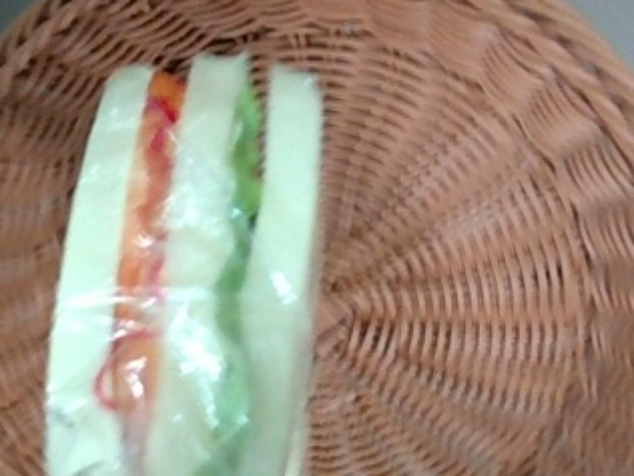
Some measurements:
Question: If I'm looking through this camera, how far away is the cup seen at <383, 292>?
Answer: I can't spot any cup.

Question: what is distance of the spot at pixel <382, 103> to the camera
Answer: Approximately 28.7cm

Question: Find the distance between the spot at pixel <428, 264> and the camera.
Answer: Approximately 29.7cm

Question: How far are the basket seen at <506, 290> and the spot at pixel <346, 240> from each other?
Answer: Approximately 6.2cm

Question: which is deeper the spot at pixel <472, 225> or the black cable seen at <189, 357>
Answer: I can't tell, because I don't see any black cable.

Question: Point to a sandwich, then give the depth in cm.
Answer: <189, 310>, 12.1cm

